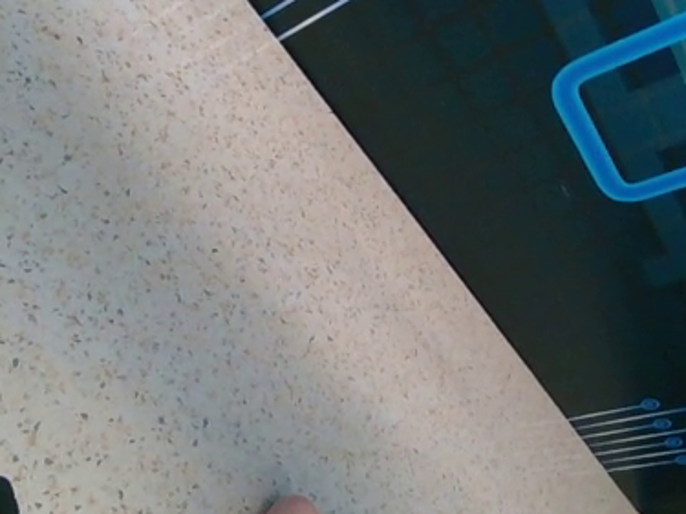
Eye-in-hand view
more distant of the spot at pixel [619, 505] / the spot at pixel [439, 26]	The spot at pixel [619, 505].
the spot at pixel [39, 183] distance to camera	30.4 cm.
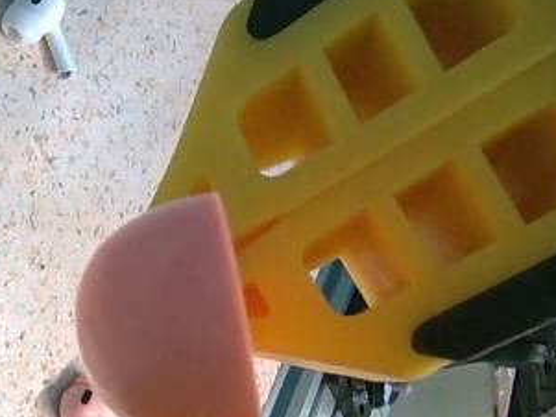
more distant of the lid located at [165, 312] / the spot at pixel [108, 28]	The spot at pixel [108, 28].
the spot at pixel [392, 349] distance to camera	8.1 cm.
